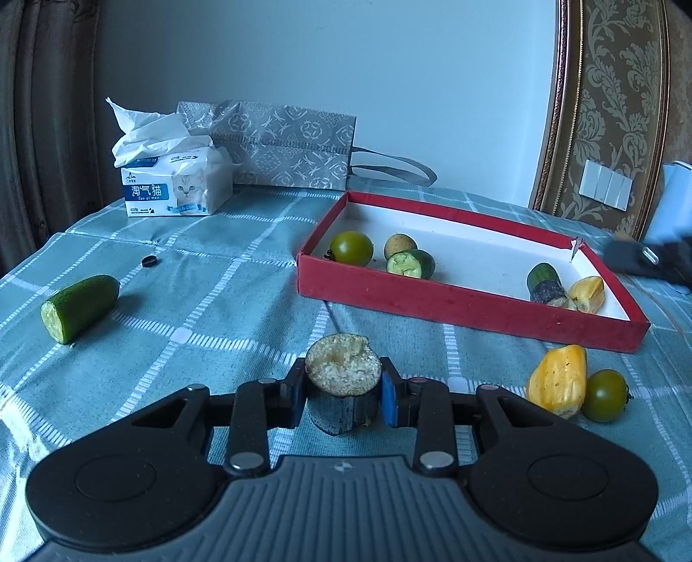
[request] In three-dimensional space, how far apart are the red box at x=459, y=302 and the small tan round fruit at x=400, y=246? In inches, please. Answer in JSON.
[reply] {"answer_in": 3.2}
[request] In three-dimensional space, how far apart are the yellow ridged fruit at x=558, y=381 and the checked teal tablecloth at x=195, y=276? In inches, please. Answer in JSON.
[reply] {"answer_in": 10.9}
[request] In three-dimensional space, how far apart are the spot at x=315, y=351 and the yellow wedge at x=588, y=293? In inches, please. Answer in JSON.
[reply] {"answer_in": 10.7}
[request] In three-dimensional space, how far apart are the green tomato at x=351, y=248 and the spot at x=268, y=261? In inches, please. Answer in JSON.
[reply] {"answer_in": 3.0}
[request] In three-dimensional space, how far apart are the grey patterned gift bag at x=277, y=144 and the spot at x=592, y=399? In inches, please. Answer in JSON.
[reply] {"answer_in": 19.2}
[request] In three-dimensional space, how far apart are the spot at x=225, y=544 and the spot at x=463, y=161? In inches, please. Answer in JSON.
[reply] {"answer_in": 31.6}
